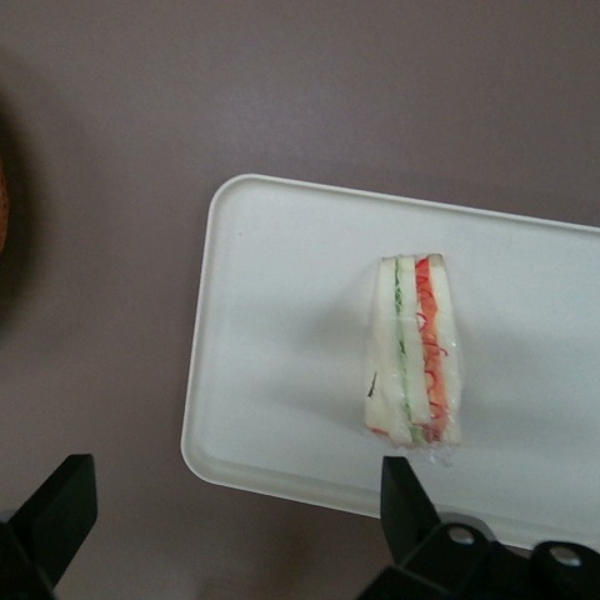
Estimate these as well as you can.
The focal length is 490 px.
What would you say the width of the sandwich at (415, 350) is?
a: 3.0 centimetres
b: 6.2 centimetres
b
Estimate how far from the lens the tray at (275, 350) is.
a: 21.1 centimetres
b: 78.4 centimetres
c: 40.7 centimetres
c
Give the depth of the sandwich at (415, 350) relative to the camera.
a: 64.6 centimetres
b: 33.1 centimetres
b
